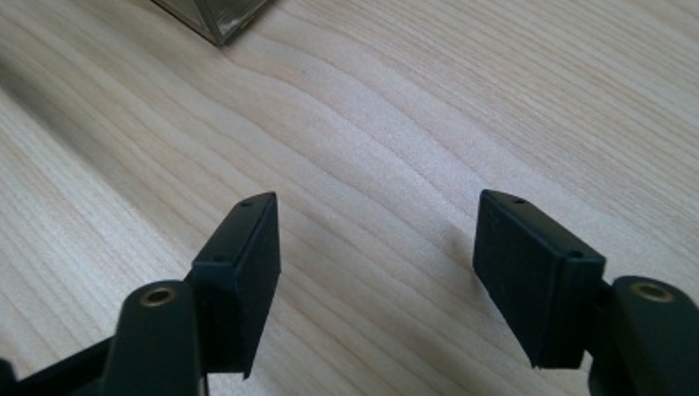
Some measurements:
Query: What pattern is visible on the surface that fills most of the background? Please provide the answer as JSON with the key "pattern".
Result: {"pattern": "wood grain"}
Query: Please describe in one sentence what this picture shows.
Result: The picture shows two black gripper fingers held open above a pale wood-grain surface, with the corner of a clear, dark-edged object visible at the top.
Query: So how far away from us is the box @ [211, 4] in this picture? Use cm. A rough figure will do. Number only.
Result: 12
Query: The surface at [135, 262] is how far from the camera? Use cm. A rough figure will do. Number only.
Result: 11
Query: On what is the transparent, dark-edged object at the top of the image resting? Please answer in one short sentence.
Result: It is resting on the light-coloured wooden-looking surface.
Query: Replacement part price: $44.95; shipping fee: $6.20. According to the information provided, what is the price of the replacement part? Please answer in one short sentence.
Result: The price of the replacement part is $44.95.
